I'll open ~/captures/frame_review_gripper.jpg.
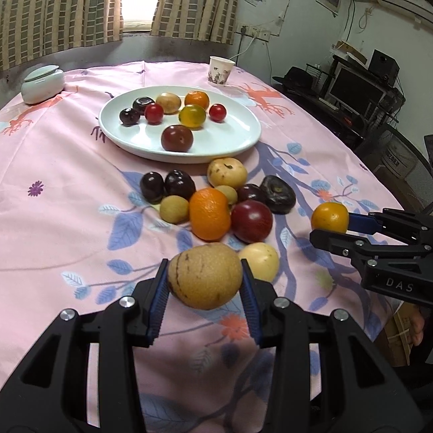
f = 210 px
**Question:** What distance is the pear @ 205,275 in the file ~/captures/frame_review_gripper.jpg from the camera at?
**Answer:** ~9.3 centimetres.

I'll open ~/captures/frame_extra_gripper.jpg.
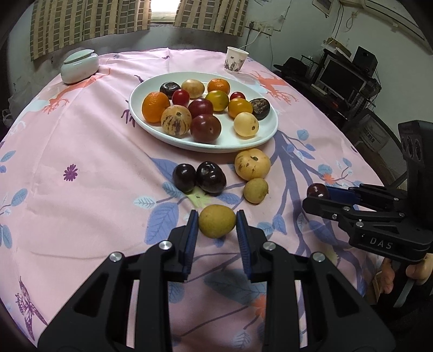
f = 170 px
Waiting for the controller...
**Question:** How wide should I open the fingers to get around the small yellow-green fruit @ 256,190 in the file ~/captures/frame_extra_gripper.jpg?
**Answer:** ~2.6 centimetres.

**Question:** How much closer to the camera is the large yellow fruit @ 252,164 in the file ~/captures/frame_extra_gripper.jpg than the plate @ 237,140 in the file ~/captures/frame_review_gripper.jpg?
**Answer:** 11.7 centimetres.

